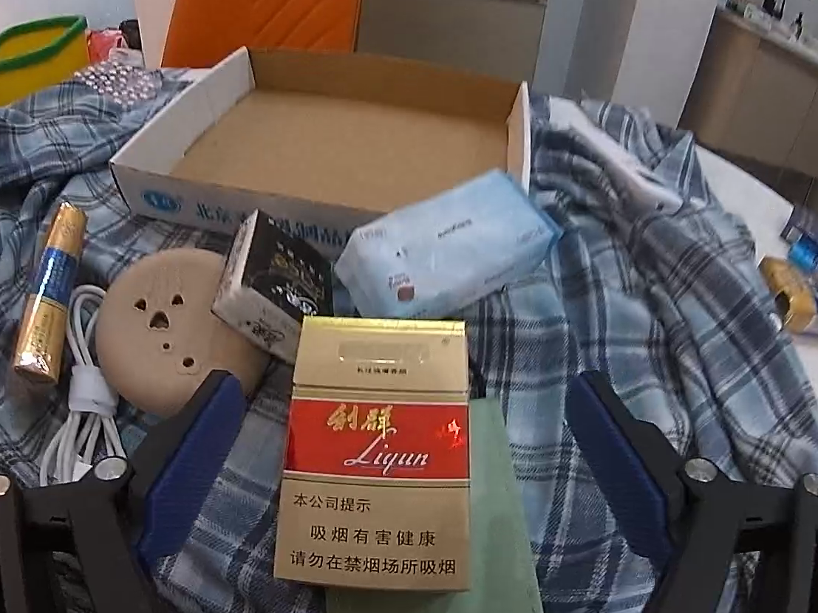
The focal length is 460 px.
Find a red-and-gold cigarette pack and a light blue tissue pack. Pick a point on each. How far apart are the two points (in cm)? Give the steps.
Red-and-gold cigarette pack: at (379, 447), depth ~ 12.4 cm
Light blue tissue pack: at (449, 255), depth ~ 16.8 cm
Difference across the image ~ 6.1 cm
Depth difference = 16.8 - 12.4 = 4.4 cm
Distance = sqrt(difference across the image**2 + depth difference**2) = sqrt(6.1**2 + 4.4**2) = 7.5 cm
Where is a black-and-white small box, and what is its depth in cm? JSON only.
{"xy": [277, 284], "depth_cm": 16.7}
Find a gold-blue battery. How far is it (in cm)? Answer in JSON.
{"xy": [47, 290], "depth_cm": 14.5}
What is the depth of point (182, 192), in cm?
22.8
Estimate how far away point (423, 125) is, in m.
0.342
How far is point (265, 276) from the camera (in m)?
0.165
